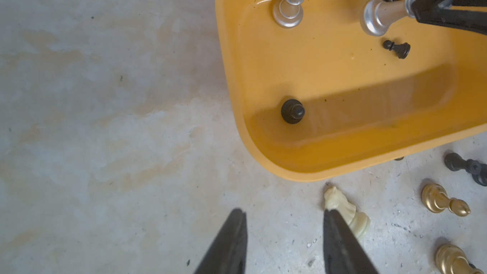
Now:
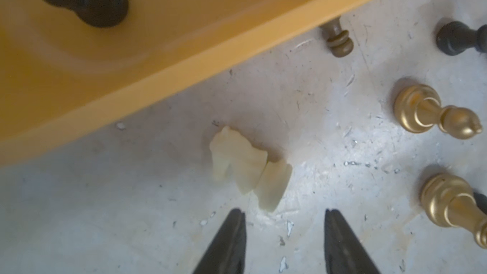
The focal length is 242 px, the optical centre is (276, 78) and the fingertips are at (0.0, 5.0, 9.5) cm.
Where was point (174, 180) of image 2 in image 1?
[299, 212]
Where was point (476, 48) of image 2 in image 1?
[466, 170]
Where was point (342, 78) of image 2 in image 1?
[395, 171]
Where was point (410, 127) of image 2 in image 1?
[431, 208]
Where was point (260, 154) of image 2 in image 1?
[352, 206]
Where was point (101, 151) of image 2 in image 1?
[267, 187]
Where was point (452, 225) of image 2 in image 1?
out of view
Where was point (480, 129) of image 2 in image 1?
[470, 212]
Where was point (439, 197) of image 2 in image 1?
[446, 258]
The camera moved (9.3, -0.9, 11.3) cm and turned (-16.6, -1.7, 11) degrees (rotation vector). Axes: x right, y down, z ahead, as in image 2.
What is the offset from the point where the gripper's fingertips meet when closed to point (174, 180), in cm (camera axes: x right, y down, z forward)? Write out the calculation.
In image 1: (299, 212)
Lens distortion: small
With the camera's turn undone = (299, 212) rotated by (16.6, 1.7, -11) degrees = (320, 125)
Shift in x = 320 - 174 = 146 px
Pixels from centre = 320 - 276 = 44 px
Depth = (focal length · move right - pixels from centre · move ahead) / shift = (242 · 9.3 - 44 · 11.3) / 146 = (2250.6 - 497.2) / 146 = 1753.4 / 146 = 12.0 cm
Right of the camera ≈ -5.1 cm
Down from the camera ≈ 4.7 cm
From the fingertips = (right, down, depth) - fingertips = (-5.1, 4.7, 12.0) - (0.0, 5.0, 9.5) = (-5.1, -0.3, 2.5) cm
Would the fingertips close on that exact spot? no
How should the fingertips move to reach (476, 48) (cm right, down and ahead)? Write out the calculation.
In image 1: (466, 170)
Lens distortion: small, but non-square pixels can throw off triangulation
Estimated depth ≈ 11.5 cm
Right of the camera = (x - centre x) · depth / focal length = (476 - 276) · 11.5 / 242 = 9.5 cm
Down from the camera = (y - centre y) · depth / focal length = (48 - 78) · 11.5 / 242 = -1.4 cm
From the fingertips = (right, down, depth) - fingertips = (9.5, -1.4, 11.5) - (0.0, 5.0, 9.5) = (9.5, -6.4, 2.0) cm
Would the fingertips close on that exact spot? no
